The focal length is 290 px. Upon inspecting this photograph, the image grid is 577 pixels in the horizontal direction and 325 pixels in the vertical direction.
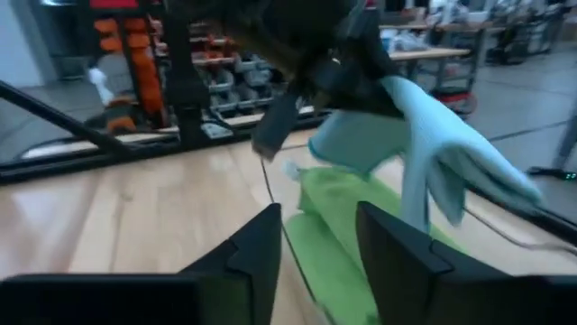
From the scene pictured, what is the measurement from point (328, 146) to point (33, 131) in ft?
12.519

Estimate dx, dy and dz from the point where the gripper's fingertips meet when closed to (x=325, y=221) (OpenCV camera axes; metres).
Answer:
(0.023, 0.037, 0.171)

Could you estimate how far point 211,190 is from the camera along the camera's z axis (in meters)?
0.475

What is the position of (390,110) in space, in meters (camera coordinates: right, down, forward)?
(0.078, -0.041, 0.225)

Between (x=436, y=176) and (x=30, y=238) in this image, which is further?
(x=30, y=238)

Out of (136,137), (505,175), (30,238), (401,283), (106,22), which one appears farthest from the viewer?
(106,22)

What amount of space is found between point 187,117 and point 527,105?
4133 mm

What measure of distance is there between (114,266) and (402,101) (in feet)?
1.138

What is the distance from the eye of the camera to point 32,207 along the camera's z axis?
44.8cm

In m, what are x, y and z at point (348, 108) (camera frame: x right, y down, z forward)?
(0.048, -0.045, 0.238)

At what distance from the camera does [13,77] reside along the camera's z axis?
417.3 centimetres

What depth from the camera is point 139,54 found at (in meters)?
2.167

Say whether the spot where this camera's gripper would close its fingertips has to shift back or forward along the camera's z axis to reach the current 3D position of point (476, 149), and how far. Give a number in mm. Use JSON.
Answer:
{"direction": "forward", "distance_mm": 54}

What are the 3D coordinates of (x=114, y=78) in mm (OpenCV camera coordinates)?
(-1412, -689, 2331)

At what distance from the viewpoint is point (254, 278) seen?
2.42 inches

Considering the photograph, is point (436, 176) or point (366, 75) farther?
point (366, 75)

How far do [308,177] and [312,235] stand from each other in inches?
2.48

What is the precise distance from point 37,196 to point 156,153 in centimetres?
20.2

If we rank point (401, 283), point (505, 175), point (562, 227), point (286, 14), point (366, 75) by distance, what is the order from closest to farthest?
point (401, 283), point (505, 175), point (286, 14), point (366, 75), point (562, 227)

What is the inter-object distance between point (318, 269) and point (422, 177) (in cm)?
12.6

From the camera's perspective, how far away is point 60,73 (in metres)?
4.545

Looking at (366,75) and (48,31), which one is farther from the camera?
(48,31)

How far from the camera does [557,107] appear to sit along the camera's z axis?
10.705ft

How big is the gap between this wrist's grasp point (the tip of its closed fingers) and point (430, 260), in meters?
0.050

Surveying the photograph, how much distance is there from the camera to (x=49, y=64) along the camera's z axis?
4.414 meters

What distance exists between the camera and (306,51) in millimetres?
203

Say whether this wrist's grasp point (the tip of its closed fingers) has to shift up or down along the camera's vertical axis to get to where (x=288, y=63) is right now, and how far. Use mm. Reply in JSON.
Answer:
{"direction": "up", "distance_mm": 91}
